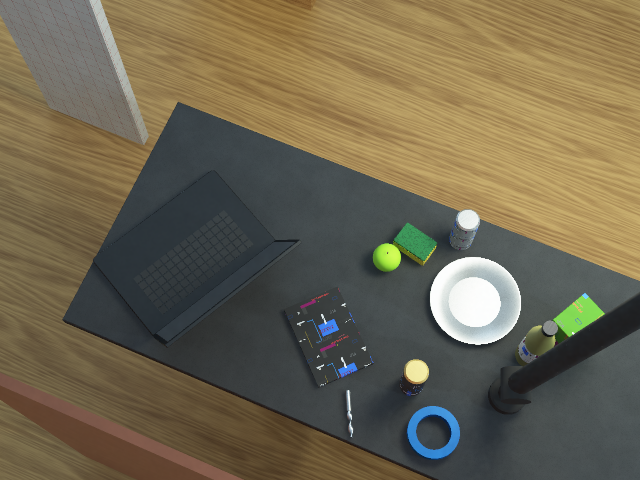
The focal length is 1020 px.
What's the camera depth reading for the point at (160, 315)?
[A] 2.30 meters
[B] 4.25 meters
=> A
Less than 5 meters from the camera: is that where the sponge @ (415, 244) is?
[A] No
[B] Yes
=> B
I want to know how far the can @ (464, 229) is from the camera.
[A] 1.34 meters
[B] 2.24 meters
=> B
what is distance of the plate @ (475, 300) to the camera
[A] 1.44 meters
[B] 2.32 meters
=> B
